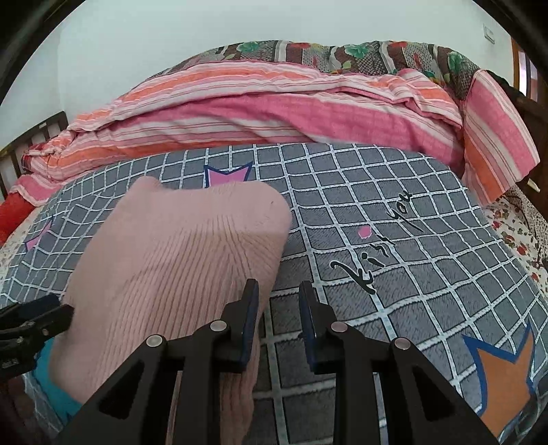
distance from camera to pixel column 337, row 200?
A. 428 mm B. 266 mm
B

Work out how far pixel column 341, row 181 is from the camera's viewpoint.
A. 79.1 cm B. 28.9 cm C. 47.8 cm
B

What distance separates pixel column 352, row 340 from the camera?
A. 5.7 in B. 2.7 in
B

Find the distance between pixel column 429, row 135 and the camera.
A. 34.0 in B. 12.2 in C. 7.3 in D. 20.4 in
B

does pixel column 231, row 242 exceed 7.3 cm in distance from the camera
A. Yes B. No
A

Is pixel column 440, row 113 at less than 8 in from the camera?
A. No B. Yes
A

